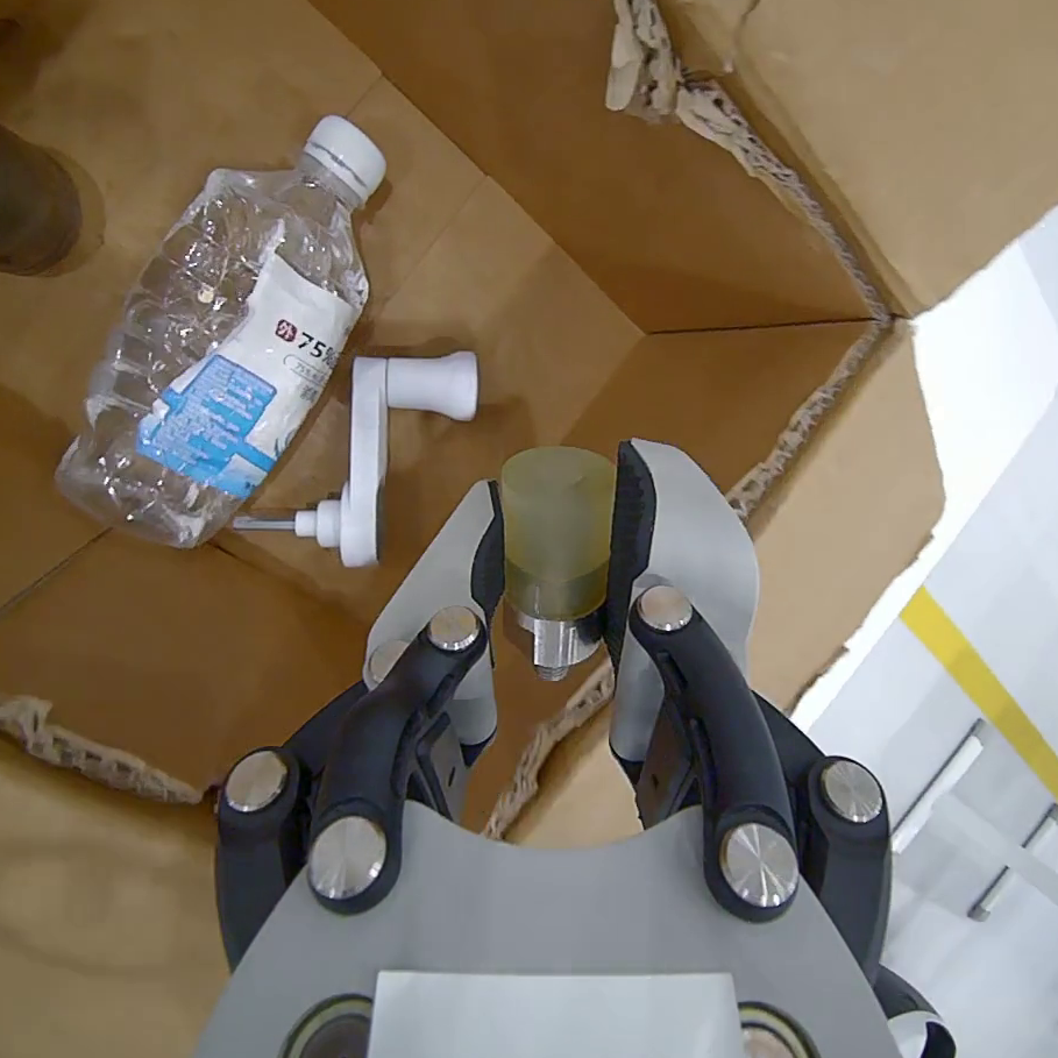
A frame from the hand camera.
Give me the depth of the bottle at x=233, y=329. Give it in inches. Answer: Around 8.6 inches
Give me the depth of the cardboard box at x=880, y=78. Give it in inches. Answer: Around 5.1 inches
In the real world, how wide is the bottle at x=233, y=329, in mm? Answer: Around 82 millimeters
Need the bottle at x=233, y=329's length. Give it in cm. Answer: Around 18.2 centimeters
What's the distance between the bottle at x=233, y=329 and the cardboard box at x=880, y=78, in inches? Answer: Around 9.2 inches
